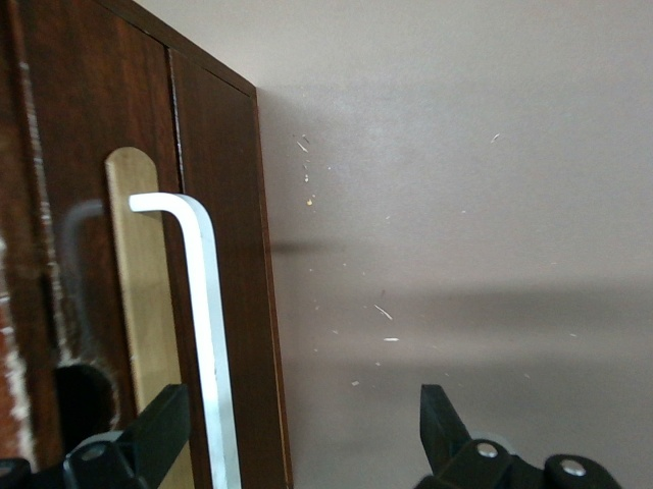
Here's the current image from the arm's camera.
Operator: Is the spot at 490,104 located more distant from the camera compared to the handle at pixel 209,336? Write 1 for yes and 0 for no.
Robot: 1
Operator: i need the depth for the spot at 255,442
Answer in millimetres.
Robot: The distance between the lens and the spot at 255,442 is 276 millimetres.
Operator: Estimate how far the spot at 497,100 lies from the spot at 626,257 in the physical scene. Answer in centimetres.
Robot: The segment joining the spot at 626,257 and the spot at 497,100 has a length of 13.8 centimetres.
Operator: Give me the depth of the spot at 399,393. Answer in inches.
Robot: The spot at 399,393 is at a depth of 12.3 inches.
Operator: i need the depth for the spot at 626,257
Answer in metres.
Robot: From the viewpoint of this photo, the spot at 626,257 is 0.265 metres away.
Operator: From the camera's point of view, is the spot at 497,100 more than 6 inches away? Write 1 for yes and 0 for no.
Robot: 1
